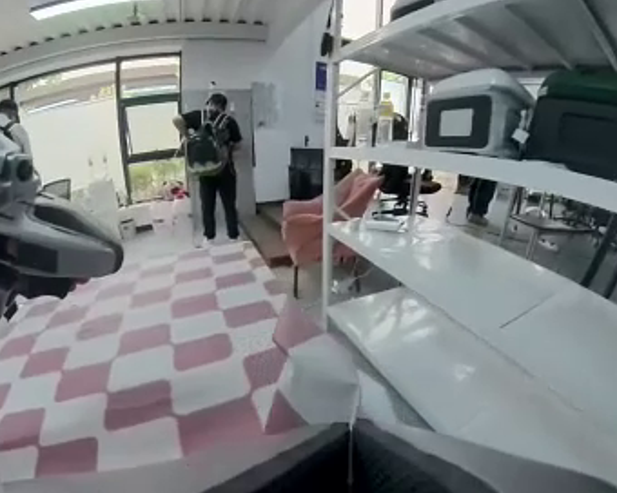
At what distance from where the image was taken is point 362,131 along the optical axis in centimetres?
111.0

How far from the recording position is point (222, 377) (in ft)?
1.06

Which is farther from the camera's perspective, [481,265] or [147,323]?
[481,265]

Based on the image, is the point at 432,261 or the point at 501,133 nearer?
the point at 501,133

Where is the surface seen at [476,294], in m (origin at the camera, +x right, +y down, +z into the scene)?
(0.507, 0.138, 0.722)

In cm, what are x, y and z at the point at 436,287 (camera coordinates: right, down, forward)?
(39.3, 12.1, 77.6)

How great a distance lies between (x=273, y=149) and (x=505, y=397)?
418.4 cm

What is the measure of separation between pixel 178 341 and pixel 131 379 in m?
0.09

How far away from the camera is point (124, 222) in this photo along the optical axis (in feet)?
12.43

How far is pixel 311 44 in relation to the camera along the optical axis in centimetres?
396.3

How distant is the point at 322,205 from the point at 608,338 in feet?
6.79

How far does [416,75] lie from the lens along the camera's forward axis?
1.26 meters

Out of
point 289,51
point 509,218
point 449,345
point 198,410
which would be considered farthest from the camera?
point 289,51

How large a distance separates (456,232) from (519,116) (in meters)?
0.82

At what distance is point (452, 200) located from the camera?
354.6cm

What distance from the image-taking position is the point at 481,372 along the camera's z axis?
3.114 feet

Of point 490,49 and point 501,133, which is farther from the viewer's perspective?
point 490,49

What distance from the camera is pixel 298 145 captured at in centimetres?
434.0

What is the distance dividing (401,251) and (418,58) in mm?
845

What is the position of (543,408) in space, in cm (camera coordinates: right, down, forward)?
(90.0, 61.7, 70.5)

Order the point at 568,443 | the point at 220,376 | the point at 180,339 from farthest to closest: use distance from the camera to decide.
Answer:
the point at 568,443 → the point at 180,339 → the point at 220,376

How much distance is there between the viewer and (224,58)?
361.2 centimetres

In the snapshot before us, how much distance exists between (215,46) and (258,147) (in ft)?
5.32
